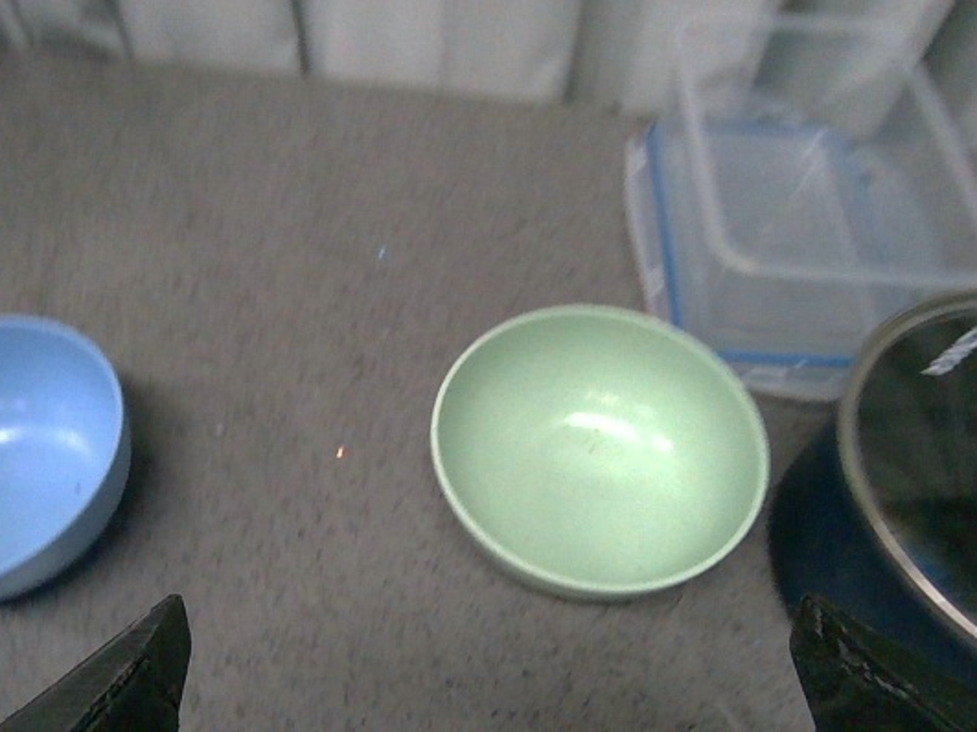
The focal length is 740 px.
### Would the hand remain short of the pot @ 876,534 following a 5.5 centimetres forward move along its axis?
yes

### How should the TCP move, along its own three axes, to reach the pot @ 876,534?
5.5 inches right; 2.8 inches down; 4.5 inches forward

